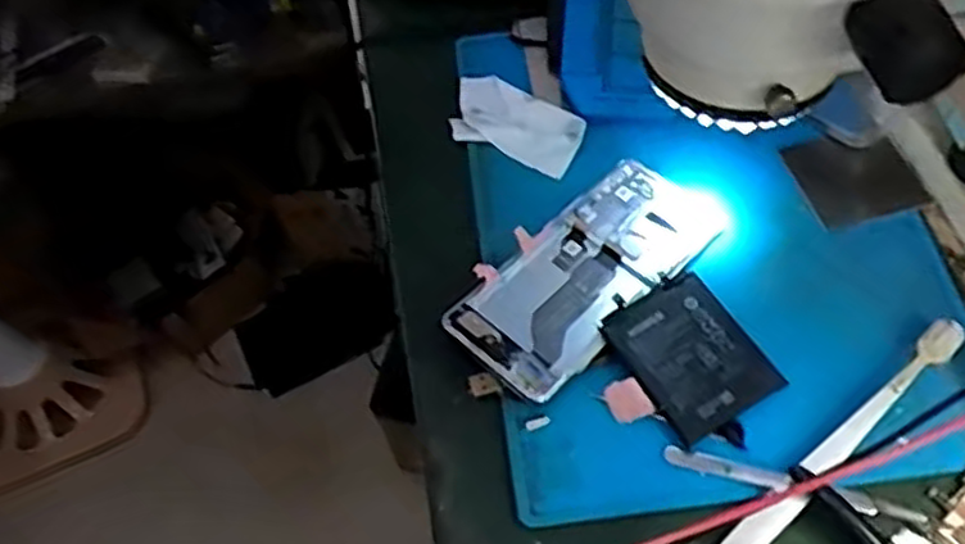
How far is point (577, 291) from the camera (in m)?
0.480
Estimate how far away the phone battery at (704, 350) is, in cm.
44.7
